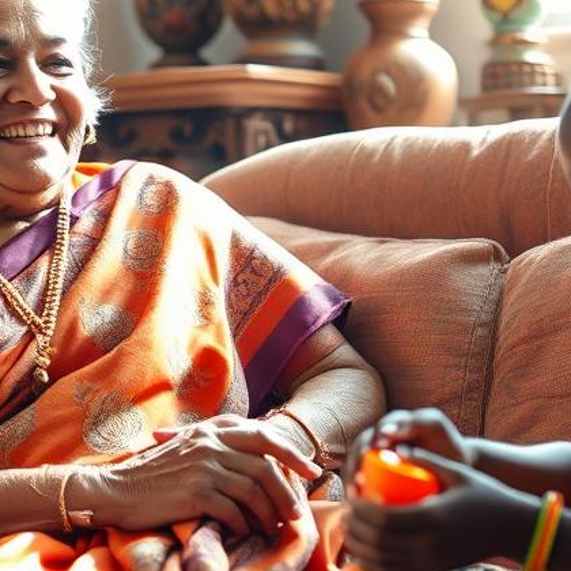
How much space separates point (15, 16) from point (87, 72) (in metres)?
0.18

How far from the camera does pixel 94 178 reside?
232 centimetres

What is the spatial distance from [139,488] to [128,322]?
27 cm

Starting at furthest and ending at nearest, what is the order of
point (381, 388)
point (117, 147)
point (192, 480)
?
point (117, 147), point (381, 388), point (192, 480)

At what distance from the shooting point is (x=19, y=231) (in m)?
2.22

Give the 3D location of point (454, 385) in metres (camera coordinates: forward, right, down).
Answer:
(2.26, 0.20, 0.12)

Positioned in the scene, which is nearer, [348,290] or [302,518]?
[302,518]

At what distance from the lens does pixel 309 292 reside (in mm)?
2285

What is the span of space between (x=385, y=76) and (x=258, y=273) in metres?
1.49

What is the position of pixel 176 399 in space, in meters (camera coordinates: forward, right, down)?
(2.10, -0.12, 0.12)

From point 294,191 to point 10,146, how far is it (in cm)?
60

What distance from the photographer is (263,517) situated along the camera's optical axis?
75.8 inches

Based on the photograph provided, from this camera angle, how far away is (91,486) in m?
1.93

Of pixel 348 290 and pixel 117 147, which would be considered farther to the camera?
pixel 117 147

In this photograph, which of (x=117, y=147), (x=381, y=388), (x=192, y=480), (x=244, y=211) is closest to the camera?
(x=192, y=480)

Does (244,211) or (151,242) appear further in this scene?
(244,211)

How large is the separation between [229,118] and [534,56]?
611mm

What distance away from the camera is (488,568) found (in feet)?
5.64

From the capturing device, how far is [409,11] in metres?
3.76

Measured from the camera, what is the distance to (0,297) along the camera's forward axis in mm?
2110

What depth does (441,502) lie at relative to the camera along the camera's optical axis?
4.06ft

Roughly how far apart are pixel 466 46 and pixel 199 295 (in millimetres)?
1970

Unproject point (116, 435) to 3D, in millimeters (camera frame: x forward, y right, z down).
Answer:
(2030, -181, 160)
